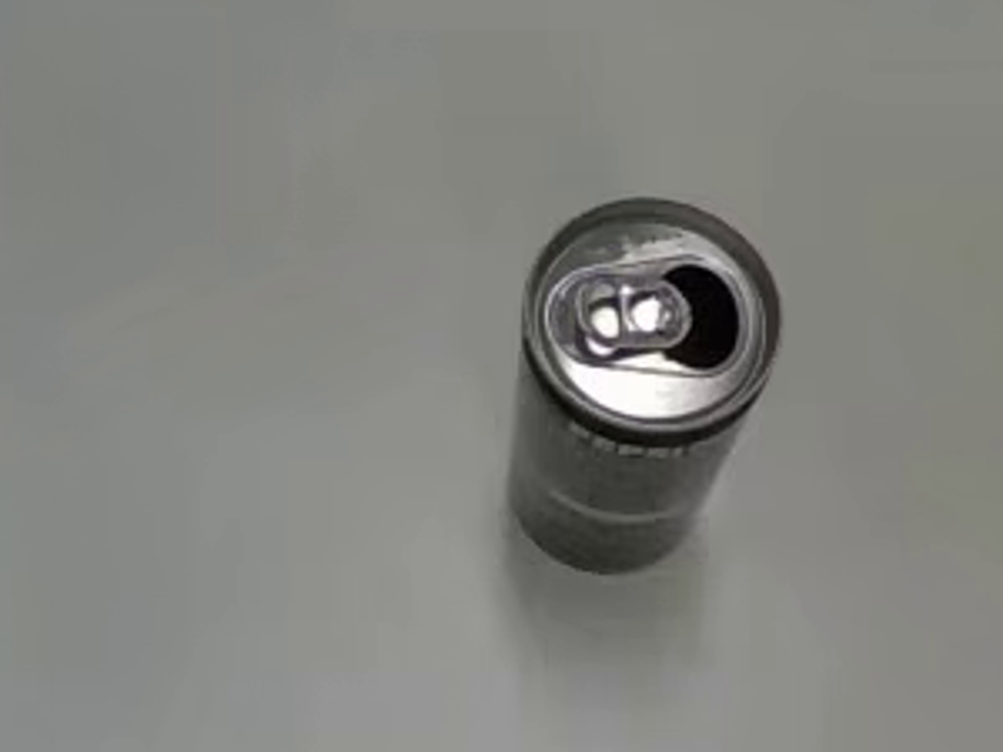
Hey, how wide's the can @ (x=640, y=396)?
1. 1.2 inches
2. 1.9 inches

2. 1.9 inches

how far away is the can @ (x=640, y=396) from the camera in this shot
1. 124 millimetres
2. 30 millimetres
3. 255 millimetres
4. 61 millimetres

3. 255 millimetres

